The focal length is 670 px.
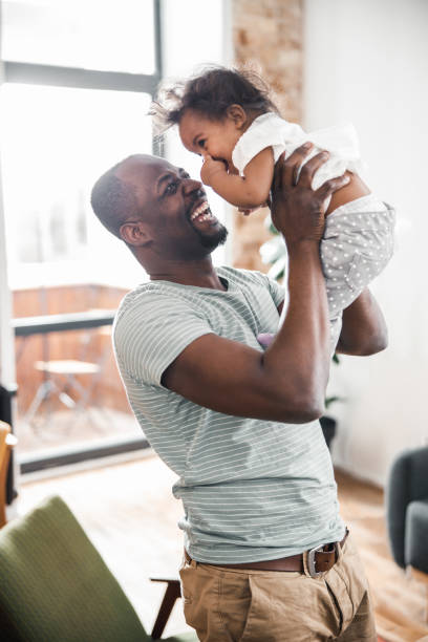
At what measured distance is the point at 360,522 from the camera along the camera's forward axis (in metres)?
3.44

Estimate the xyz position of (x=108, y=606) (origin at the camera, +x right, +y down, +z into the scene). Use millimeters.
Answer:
(-241, 654, 1528)

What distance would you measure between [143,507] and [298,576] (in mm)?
2692

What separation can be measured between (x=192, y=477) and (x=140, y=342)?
0.23m

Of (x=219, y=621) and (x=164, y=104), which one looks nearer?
(x=219, y=621)

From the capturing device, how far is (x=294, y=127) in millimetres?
1168

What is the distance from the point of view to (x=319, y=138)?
1.14 m

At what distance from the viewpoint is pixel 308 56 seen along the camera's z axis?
14.1 ft

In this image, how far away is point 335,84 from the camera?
4.09 metres

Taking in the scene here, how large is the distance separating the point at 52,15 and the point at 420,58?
2236 mm

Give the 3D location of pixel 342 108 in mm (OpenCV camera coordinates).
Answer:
(778, -1286, 4043)

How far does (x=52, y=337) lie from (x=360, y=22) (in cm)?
294

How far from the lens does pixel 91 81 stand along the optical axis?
13.9ft

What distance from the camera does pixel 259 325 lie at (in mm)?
1191

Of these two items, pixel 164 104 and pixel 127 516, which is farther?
pixel 127 516

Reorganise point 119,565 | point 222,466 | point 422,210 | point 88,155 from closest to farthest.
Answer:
point 222,466
point 119,565
point 422,210
point 88,155

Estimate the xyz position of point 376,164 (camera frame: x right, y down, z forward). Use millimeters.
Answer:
(930, -900, 3832)

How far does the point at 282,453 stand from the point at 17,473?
2830 mm

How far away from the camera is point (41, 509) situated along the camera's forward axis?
155 centimetres

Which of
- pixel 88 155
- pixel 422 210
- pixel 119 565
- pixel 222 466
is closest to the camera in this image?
pixel 222 466

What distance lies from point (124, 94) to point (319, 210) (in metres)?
3.73

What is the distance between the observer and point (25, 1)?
4.03 metres
